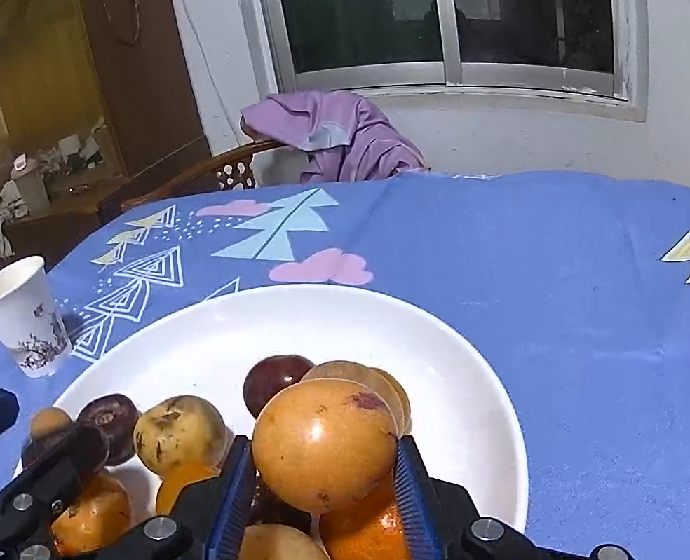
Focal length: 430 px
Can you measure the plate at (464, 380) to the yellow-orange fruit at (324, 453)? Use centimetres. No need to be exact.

11 centimetres

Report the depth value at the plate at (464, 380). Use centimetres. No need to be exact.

19 centimetres

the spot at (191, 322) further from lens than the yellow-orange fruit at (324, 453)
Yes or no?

yes

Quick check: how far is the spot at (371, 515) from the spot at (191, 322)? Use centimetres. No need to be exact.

19 centimetres

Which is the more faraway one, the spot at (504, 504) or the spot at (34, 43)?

the spot at (34, 43)

